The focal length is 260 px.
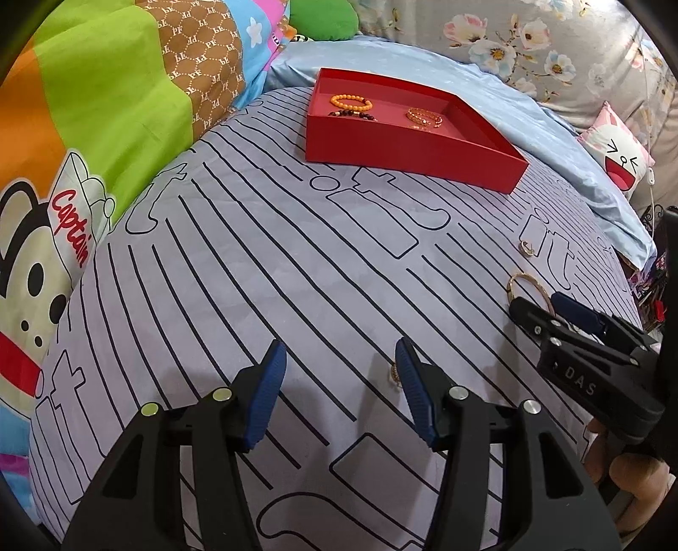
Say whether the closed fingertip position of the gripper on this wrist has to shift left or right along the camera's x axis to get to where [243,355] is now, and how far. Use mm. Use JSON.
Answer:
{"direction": "left", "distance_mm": 50}

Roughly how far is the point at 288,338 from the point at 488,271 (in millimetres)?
157

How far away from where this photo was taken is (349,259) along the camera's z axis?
171 mm

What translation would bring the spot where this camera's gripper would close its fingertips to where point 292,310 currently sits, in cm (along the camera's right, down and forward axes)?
(-2.6, -1.5, 1.6)

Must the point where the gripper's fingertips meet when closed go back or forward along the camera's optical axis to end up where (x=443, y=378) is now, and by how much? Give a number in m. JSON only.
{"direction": "back", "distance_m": 0.045}

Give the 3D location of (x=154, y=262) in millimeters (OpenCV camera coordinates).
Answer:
(-128, -9, 149)

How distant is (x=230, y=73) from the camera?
25.7 cm

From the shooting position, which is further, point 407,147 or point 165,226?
point 407,147

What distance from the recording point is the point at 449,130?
0.339m

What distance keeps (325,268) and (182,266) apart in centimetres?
9.6

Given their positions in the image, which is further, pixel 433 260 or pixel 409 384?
pixel 433 260

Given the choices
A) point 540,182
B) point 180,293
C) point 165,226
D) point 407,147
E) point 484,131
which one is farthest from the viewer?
point 540,182

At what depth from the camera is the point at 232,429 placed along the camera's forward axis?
0.205 feet

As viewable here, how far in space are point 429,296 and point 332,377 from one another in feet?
0.265

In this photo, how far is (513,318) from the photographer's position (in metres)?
0.160

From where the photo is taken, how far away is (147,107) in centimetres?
17.3

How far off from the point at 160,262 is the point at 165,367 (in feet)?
0.242

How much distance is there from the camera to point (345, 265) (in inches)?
6.61

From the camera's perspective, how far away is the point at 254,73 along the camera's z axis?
0.328 meters

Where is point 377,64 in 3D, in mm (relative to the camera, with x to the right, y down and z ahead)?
(86, -467, 435)

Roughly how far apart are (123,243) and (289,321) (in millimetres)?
151

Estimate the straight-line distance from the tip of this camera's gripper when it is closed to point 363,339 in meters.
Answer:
0.018

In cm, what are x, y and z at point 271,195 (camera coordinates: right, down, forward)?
(-5.3, -6.4, 19.6)

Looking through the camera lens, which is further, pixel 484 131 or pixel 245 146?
pixel 484 131

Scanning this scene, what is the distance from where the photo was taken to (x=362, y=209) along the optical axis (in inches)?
7.81

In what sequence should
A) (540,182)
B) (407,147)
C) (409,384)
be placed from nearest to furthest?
1. (409,384)
2. (407,147)
3. (540,182)

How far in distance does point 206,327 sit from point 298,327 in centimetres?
5.3
